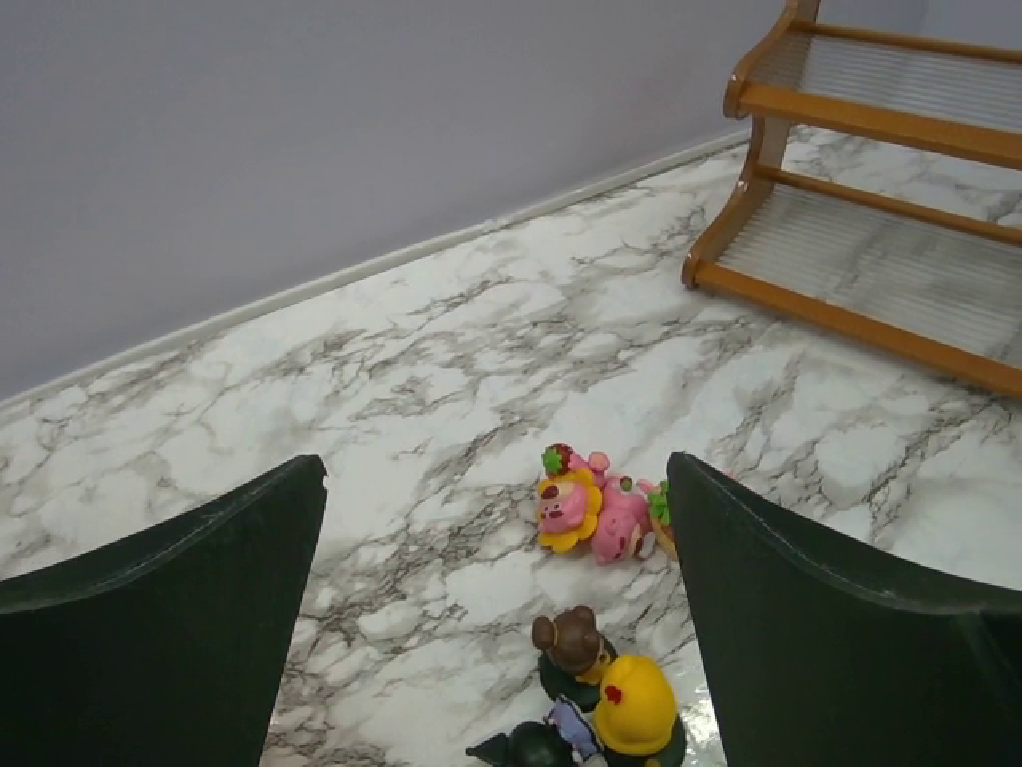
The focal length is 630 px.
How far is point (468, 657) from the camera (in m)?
0.375
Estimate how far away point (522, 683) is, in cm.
36.2
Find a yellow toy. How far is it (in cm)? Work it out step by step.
Location: (636, 710)
Opposite edges: (601, 698), (677, 715)
Size in pixels = sqrt((677 - 601)^2 + (715 - 698)^2) = 78 px
Real size ≈ 3.8 cm
Depth = focal length * real size / size in pixels = 630 * 3.8 / 78 = 30.7 cm
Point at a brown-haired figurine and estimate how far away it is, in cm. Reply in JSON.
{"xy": [577, 655], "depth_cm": 32.1}
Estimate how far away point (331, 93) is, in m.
0.519
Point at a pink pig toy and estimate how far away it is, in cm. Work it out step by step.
Location: (623, 536)
Opposite edges: (619, 476), (624, 557)
Size in pixels = sqrt((624 - 619)^2 + (557 - 476)^2) = 81 px
Real size ≈ 5.1 cm
Depth = focal length * real size / size in pixels = 630 * 5.1 / 81 = 39.7 cm
